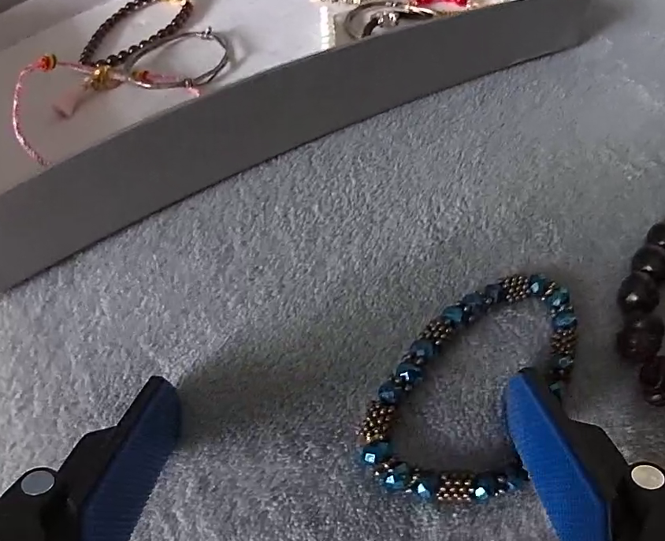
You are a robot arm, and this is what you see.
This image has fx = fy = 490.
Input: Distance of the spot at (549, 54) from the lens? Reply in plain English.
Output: Somewhere near 203 millimeters.
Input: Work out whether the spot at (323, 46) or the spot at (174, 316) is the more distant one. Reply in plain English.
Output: The more distant is the spot at (323, 46).
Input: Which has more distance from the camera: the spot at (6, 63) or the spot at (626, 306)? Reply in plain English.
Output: That would be the spot at (6, 63).
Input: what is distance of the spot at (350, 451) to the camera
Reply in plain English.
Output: I'd estimate 108 millimeters.
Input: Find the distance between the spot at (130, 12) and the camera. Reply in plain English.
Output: I'd say 225 millimeters.
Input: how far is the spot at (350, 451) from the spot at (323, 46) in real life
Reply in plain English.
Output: roughly 162 millimeters
